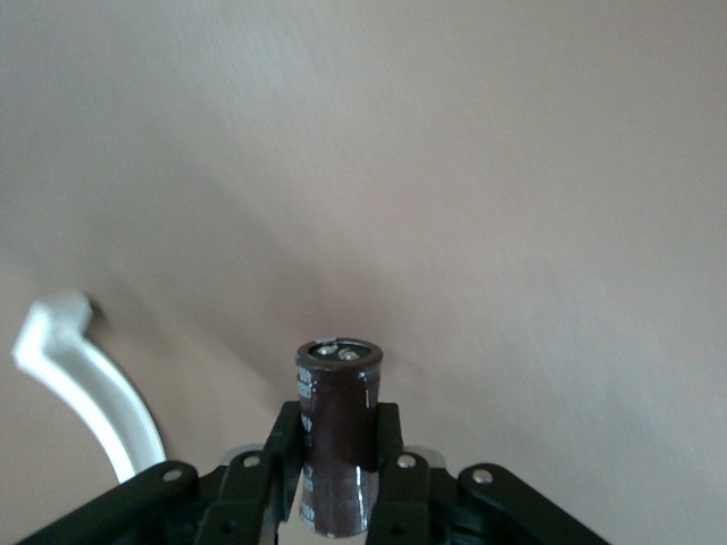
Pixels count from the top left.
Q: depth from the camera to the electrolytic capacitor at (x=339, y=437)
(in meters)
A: 0.140 m
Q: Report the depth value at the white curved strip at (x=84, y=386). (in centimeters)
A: 17.9 cm
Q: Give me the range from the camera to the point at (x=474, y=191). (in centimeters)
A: 18.2 cm
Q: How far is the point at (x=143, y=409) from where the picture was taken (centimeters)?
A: 19.8 cm
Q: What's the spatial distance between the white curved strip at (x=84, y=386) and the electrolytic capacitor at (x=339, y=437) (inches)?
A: 4.5 in
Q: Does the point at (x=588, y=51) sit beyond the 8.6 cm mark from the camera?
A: yes
